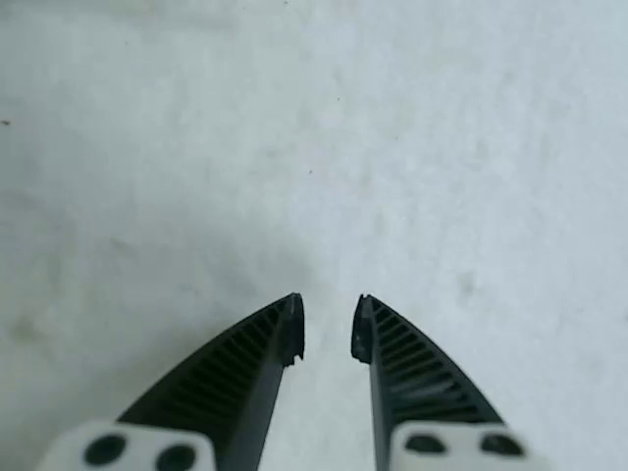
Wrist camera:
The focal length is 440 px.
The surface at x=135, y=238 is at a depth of 154 millimetres.
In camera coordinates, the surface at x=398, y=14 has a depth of 187 millimetres.
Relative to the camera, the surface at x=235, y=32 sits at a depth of 165 millimetres.
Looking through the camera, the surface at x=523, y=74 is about 206 millimetres away.
